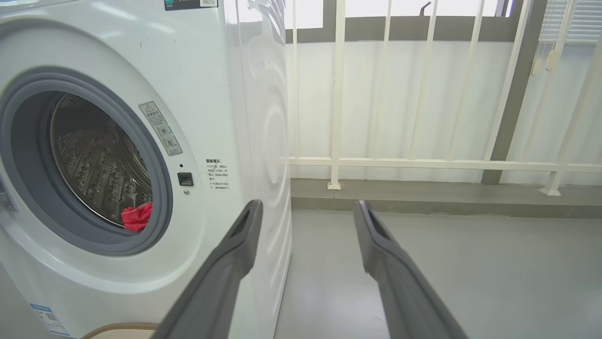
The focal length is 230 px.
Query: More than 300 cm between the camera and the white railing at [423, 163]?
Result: No.
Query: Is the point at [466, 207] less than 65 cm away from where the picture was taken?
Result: No.
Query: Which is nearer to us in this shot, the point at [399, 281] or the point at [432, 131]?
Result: The point at [399, 281].
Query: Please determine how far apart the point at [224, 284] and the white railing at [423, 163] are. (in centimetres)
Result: About 119.9 cm.
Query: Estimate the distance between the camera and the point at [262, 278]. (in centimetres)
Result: About 43.7 cm.
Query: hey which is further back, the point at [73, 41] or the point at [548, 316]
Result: The point at [548, 316].
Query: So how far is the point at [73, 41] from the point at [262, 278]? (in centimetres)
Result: About 47.1 cm.
